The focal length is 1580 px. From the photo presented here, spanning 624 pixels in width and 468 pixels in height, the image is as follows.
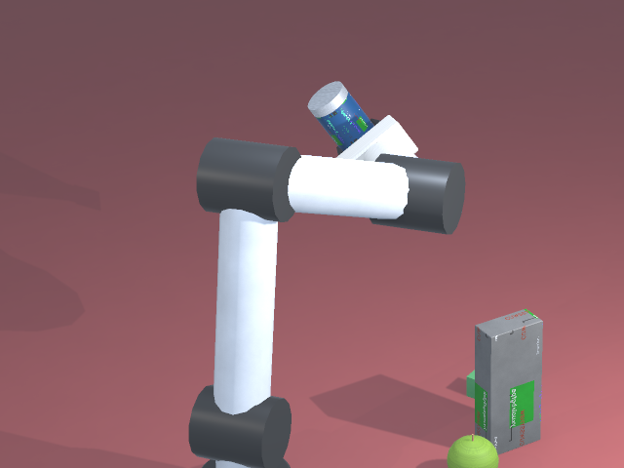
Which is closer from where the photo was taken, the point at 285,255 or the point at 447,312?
the point at 447,312

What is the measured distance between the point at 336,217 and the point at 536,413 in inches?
31.27

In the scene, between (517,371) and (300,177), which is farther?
(517,371)

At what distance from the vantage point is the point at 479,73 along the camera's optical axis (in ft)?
11.591

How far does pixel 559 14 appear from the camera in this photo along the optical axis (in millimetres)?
3861

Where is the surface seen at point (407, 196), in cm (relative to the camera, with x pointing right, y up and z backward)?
(12.5, 4.9, -208.7)

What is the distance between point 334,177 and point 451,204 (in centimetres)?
17.1

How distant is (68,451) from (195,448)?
0.871 ft

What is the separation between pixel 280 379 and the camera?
95.58 inches

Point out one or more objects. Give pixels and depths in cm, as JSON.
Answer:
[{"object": "box", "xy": [509, 380], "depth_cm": 217.6}]

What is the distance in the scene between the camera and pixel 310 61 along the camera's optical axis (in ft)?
11.973

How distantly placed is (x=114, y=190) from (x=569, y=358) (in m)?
1.040

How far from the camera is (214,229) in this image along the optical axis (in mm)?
2899

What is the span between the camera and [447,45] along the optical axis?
3.704 meters

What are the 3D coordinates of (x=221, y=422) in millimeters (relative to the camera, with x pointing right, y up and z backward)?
(-118, -248, -2078)

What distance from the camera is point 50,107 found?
3.473 m

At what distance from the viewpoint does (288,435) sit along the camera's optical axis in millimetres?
2138

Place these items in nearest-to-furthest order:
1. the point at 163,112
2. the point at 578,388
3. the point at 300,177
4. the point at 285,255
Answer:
the point at 300,177
the point at 578,388
the point at 285,255
the point at 163,112
